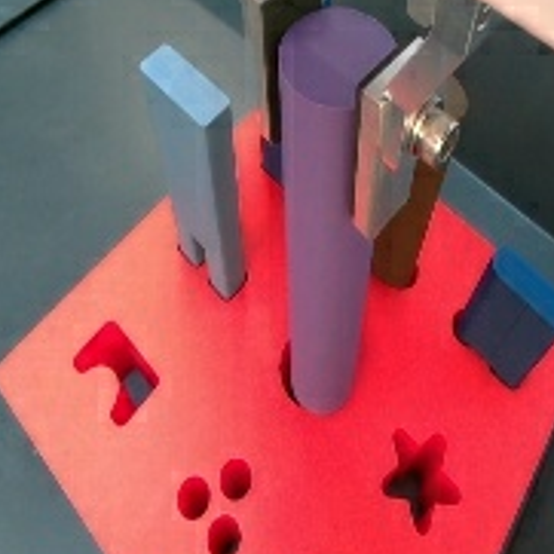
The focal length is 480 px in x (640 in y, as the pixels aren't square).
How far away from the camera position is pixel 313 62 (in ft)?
0.41

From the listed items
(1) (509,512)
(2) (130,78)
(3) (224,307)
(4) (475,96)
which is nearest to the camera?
(1) (509,512)

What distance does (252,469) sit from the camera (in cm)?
23.2

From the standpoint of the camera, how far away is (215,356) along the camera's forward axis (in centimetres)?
25.5

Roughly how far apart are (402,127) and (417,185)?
4.26 inches

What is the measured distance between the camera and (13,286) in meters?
0.33

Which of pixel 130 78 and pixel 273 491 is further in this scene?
pixel 130 78

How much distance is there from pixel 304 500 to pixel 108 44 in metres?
0.35

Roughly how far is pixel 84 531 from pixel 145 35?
1.022ft

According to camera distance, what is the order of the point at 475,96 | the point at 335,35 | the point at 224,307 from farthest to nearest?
the point at 475,96
the point at 224,307
the point at 335,35

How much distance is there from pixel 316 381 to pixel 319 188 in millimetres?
95

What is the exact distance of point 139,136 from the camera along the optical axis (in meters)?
0.38

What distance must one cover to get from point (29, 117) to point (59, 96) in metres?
0.03

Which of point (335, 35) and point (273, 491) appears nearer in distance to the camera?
point (335, 35)

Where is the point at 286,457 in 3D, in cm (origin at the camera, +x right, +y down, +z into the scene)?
(0.5, 6.5, 23.3)

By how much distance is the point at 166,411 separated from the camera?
9.58 inches

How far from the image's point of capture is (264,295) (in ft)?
0.88

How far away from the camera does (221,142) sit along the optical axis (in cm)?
19.5

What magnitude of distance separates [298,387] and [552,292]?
0.12 metres

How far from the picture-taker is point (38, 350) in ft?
0.84

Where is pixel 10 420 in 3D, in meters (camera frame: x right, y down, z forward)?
(-0.157, 0.064, 0.295)

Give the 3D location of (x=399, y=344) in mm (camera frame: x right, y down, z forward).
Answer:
(66, 27, 256)
